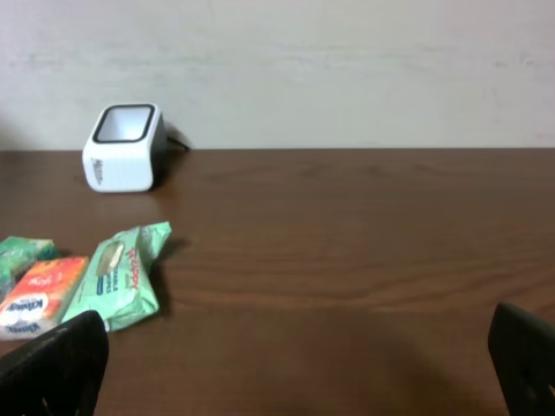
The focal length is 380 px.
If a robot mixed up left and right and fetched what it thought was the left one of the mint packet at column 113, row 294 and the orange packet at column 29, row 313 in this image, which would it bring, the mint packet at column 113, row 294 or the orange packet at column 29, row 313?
the mint packet

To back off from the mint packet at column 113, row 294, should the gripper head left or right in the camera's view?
right

